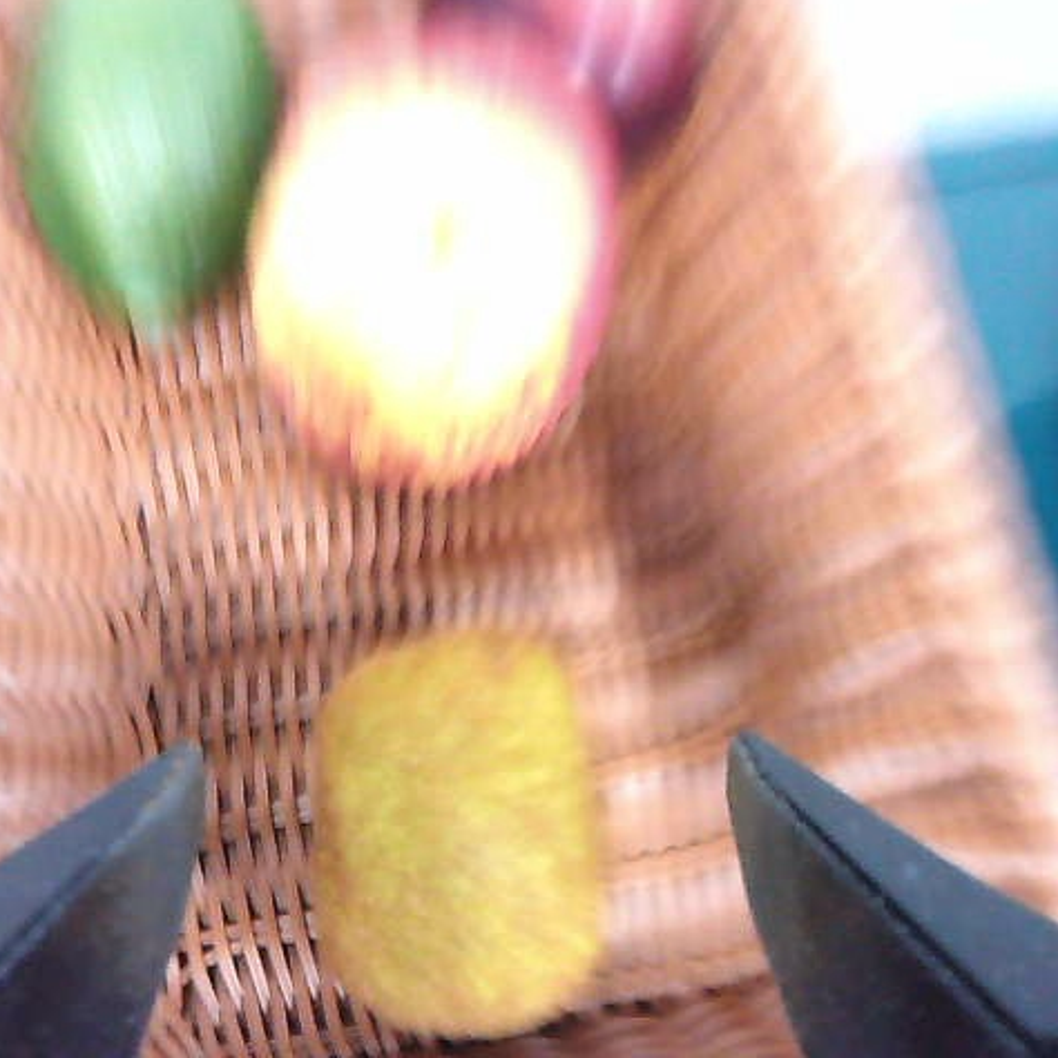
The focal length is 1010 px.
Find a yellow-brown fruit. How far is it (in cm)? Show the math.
Location: (458, 833)
Opposite edges: (315, 839), (603, 829)
Apparent size = √((603 − 315)² + (839 − 829)²) = 288 px
Actual size ≈ 5.1 cm
Distance = focal length × actual size ÷ apparent size = 1010 × 5.1 ÷ 288 = 17.9 cm
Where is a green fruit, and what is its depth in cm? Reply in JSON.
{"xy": [146, 146], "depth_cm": 20.8}
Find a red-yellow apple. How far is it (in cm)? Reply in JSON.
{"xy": [434, 277], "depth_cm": 18.5}
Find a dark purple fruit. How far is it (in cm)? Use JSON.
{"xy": [632, 43], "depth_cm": 21.2}
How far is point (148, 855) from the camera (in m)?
0.10
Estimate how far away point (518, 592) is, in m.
0.24
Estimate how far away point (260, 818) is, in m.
0.22
